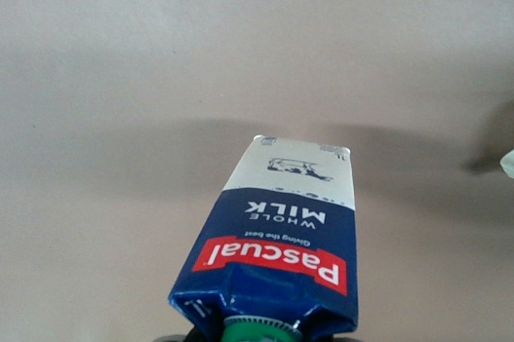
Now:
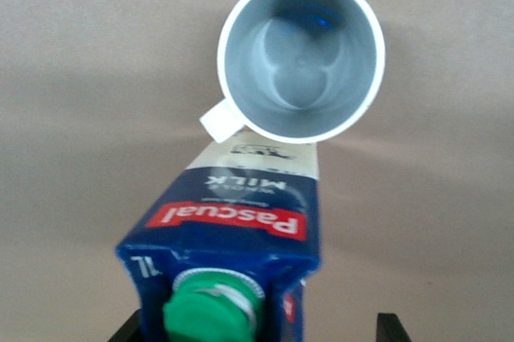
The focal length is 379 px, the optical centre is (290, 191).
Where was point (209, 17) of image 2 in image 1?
[491, 100]
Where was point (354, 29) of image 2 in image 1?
out of view
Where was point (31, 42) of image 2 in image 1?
[363, 118]
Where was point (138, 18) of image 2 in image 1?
[441, 101]
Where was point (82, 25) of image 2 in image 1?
[401, 107]
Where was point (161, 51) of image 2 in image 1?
[453, 122]
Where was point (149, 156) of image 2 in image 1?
[429, 189]
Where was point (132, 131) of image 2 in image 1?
[421, 173]
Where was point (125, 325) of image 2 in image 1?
on the gripper
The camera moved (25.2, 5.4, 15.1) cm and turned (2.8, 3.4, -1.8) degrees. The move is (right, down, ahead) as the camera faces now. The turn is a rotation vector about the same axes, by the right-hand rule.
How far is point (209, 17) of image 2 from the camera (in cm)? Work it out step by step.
In image 1: (491, 100)
Lens distortion: small
Corrected for the turn = (491, 100) rotated by (-2.8, -3.4, 1.8) degrees = (464, 127)
Shift in x = 464 − 209 = 255 px
Pixels from centre = 464 − 290 = 174 px
Depth = (focal length × move right − pixels from centre × move ahead) / shift = (379 × 25.2 − 174 × 15.1) / 255 = (9550.8 − 2627.4) / 255 = 6923.4 / 255 = 27.2 cm
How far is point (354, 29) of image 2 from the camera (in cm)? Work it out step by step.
In image 1: out of view, so can't triangulate
Depth ≈ 22.7 cm
